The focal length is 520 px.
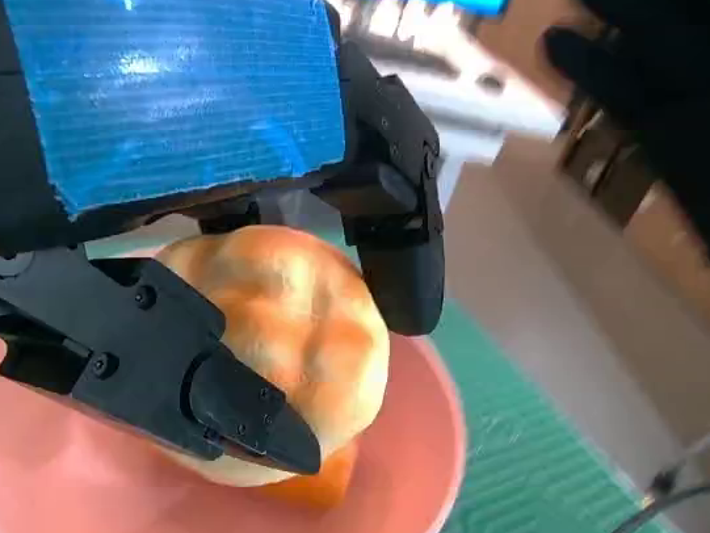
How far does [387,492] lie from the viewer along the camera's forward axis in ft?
0.754

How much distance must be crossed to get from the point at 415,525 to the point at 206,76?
0.192 m

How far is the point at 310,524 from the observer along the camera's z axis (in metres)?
0.228

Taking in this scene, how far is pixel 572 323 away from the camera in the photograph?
2021mm

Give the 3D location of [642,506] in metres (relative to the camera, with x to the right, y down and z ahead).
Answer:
(0.187, 0.156, 0.336)

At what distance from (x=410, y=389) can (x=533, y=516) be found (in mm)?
129

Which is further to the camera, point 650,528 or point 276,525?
point 650,528

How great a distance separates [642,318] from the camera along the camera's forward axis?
2.187 metres

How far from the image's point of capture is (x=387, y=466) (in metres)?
0.242

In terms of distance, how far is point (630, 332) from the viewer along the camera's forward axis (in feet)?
6.792

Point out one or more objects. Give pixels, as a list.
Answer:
- bread (305, 336)

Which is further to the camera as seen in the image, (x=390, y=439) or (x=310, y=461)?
(x=390, y=439)

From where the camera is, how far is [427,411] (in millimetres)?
249

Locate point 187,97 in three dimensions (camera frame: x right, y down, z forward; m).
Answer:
(-0.020, -0.020, 0.061)

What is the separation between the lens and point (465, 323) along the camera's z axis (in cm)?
46.7

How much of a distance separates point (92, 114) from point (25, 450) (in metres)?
0.201

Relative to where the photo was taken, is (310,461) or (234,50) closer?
(234,50)
